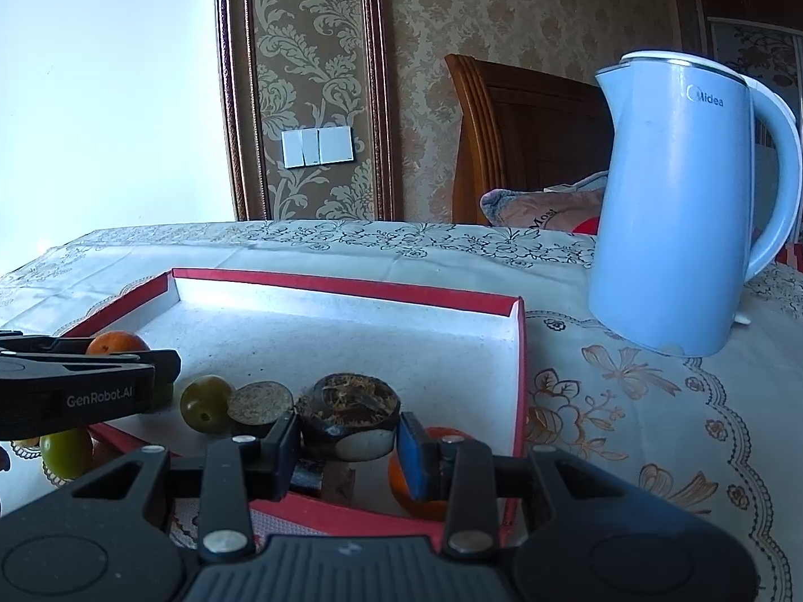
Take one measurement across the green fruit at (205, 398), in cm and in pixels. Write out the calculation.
True size ≈ 3.2 cm
Edges: (203, 433), (208, 375)
Apparent size = √((208 − 203)² + (433 − 375)²) = 58 px
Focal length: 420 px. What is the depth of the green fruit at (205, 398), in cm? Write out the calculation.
Distance from the camera = focal length × true size / apparent size = 420 × 3.2 / 58 = 23.2 cm
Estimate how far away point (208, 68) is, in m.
0.791
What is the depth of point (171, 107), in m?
0.813
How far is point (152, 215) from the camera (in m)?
0.907
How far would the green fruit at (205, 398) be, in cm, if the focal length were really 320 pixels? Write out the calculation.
Distance from the camera = focal length × true size / apparent size = 320 × 3.2 / 58 = 17.7 cm
